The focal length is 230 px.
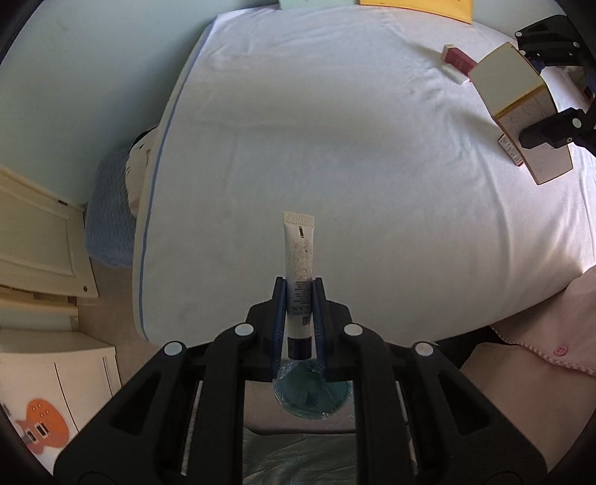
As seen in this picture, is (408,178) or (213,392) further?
(408,178)

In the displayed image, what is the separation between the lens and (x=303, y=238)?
11.1cm

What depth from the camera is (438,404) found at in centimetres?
4.1

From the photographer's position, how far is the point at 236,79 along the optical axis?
0.274m

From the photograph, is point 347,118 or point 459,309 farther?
point 347,118

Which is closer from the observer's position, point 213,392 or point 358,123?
point 213,392

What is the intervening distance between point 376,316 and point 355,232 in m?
0.075

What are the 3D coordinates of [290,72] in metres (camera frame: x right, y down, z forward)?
(-0.013, -0.237, 0.268)

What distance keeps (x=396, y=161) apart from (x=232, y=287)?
0.202 metres

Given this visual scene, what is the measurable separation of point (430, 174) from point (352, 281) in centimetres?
14.2

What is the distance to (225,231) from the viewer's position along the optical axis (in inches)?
8.14

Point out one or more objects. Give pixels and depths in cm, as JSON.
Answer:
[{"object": "tube", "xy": [298, 257], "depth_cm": 11.0}, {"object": "bed", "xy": [372, 157], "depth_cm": 21.8}]

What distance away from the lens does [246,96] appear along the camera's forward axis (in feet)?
0.846

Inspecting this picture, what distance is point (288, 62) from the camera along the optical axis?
10.93 inches

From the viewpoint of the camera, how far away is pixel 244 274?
19.3 centimetres

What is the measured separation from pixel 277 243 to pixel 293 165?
0.266ft

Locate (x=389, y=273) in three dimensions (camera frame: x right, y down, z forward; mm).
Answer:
(78, 31, 187)

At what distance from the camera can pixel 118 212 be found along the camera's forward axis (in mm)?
574
